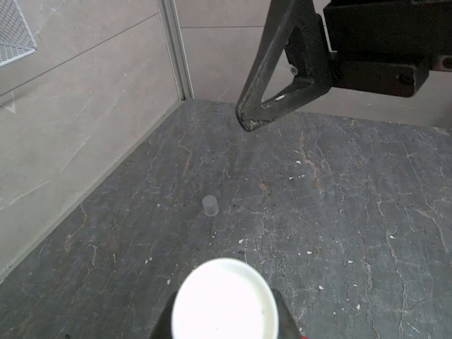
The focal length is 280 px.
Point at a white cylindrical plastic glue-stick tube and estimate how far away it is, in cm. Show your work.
Position in the image: (225, 316)
Endpoints: (172, 336), (277, 336)
Size in pixels = 277 - 172 = 105 px
True size: about 2.2 cm
Distance = focal length * true size / size in pixels = 280 * 2.2 / 105 = 5.9 cm
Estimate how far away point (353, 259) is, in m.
0.40
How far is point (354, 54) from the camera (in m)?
0.16
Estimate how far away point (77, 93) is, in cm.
56.0
